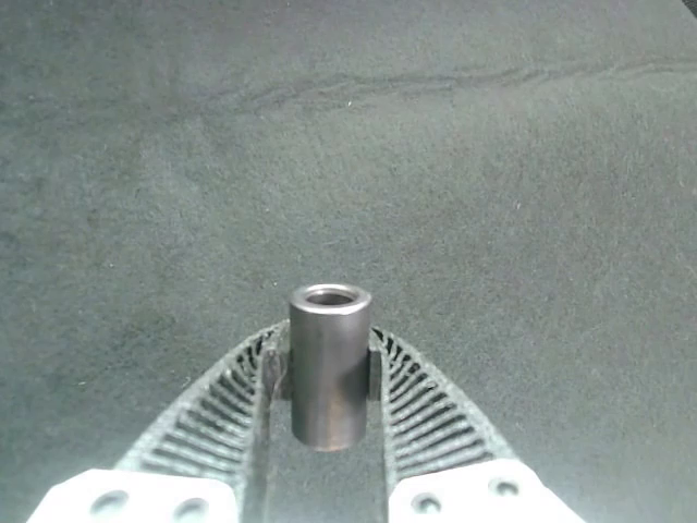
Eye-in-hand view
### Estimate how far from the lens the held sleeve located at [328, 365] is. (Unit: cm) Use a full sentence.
The camera sees the held sleeve located at [328, 365] at a depth of 11.6cm.

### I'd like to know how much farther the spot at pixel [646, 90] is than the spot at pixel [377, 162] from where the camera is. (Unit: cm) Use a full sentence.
The difference in camera distance, the spot at pixel [646, 90] minus the spot at pixel [377, 162], is 8.7cm.

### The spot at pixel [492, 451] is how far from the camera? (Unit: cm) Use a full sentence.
Relative to the camera, the spot at pixel [492, 451] sits at a depth of 8.7cm.

